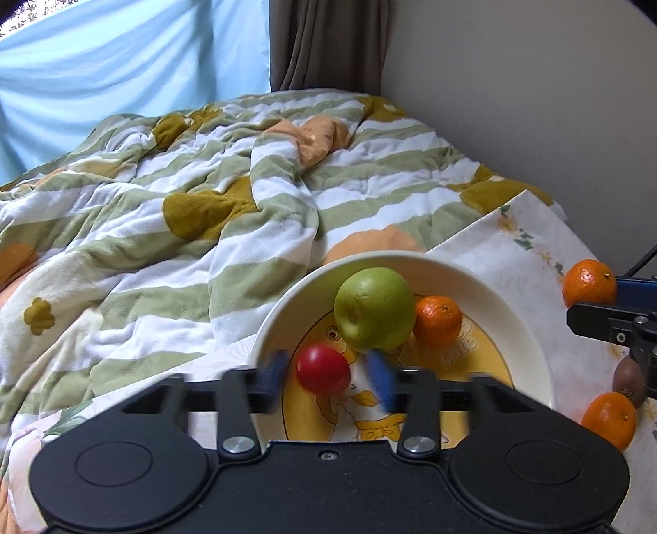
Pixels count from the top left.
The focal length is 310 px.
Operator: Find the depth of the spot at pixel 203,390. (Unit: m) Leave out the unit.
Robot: 0.092
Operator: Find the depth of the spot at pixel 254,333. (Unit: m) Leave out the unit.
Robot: 0.355
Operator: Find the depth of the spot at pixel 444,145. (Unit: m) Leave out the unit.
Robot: 0.727
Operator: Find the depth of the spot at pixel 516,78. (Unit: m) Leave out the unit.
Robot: 0.575
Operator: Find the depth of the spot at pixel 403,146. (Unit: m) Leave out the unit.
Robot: 0.709
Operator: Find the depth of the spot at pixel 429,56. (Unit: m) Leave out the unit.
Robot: 0.788
